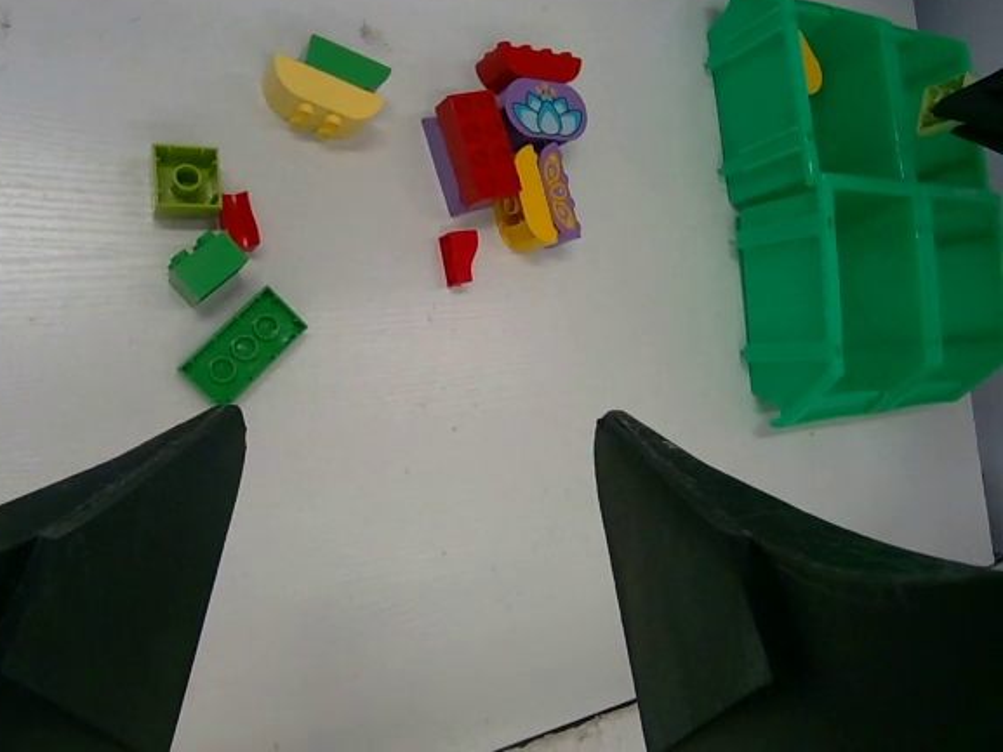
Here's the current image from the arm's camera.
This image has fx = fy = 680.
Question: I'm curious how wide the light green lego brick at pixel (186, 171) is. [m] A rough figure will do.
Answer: 0.03

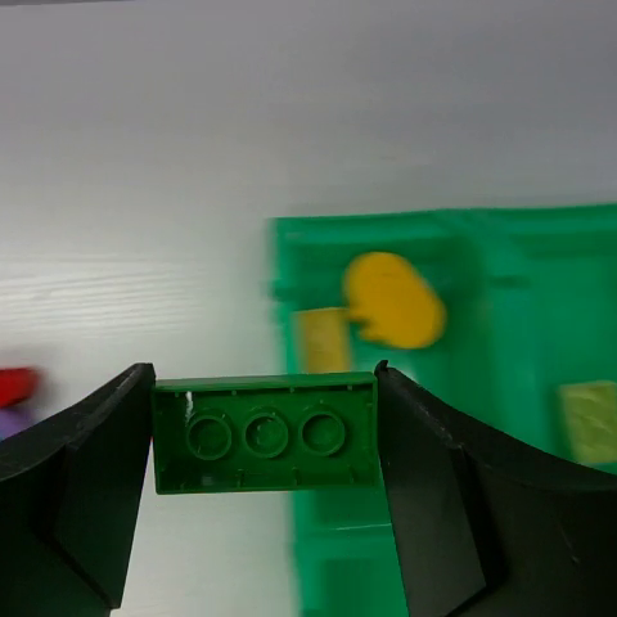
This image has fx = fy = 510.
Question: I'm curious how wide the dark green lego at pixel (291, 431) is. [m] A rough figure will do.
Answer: 0.03

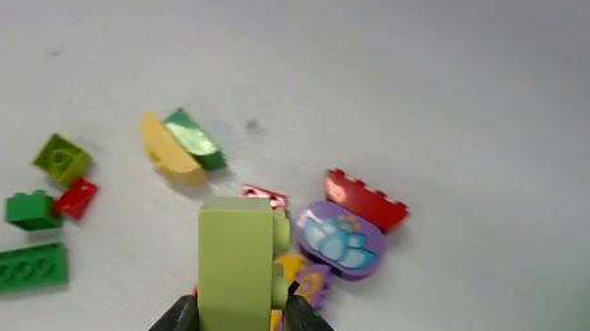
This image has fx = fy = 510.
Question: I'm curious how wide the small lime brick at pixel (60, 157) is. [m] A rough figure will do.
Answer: 0.04

